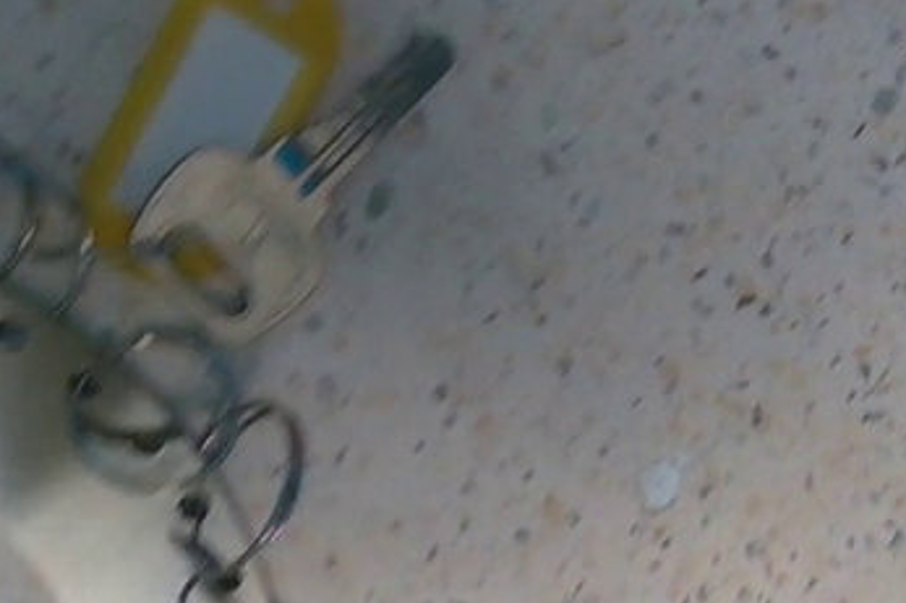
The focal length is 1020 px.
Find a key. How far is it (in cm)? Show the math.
Location: (231, 220)
Edges: (184, 293), (424, 35)
Apparent size = √((424 − 184)² + (293 − 35)²) = 352 px
True size ≈ 5.0 cm
Depth = focal length × true size ÷ apparent size = 1020 × 5.0 ÷ 352 = 14.5 cm
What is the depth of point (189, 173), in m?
0.139
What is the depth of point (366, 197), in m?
0.145
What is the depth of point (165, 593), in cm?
14.7
